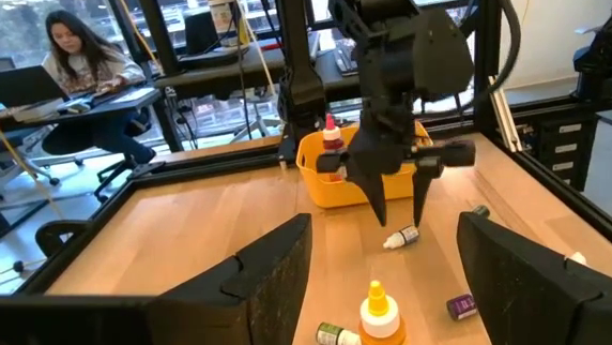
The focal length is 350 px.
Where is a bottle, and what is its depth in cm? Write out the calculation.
Position in the image: (381, 325)
Endpoints: (360, 322), (401, 318)
Apparent size = √((401 − 360)² + (322 − 318)²) = 41 px
Physical size ≈ 2.8 cm
Distance = focal length × physical size / apparent size = 350 × 2.8 / 41 = 23.9 cm
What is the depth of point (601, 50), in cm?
64.8
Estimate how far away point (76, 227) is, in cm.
54.1
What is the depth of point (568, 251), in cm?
39.6
